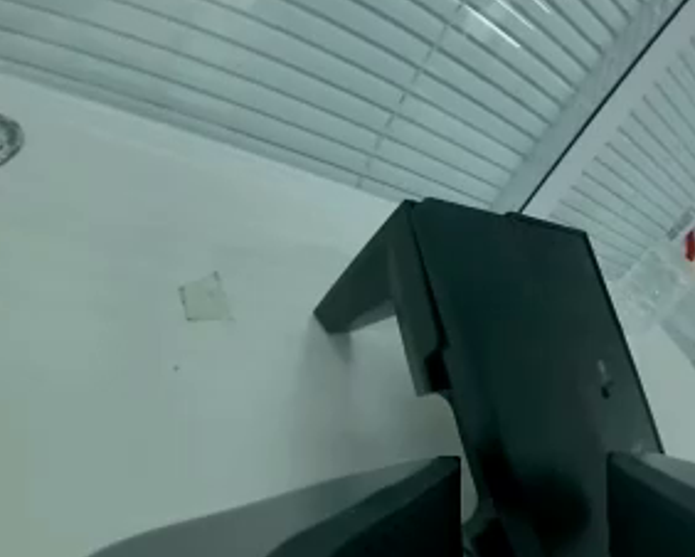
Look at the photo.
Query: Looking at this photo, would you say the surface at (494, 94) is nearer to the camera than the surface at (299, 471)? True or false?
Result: False
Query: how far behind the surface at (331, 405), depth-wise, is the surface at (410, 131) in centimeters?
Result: Around 16.6 cm
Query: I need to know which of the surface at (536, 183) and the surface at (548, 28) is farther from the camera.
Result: The surface at (536, 183)
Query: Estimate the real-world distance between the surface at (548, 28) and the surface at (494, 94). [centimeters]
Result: Around 8.1 cm
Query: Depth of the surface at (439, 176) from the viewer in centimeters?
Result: Around 37.3 cm
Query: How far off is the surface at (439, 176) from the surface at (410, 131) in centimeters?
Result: Around 5.9 cm
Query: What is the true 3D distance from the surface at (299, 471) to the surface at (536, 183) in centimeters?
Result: Around 33.7 cm
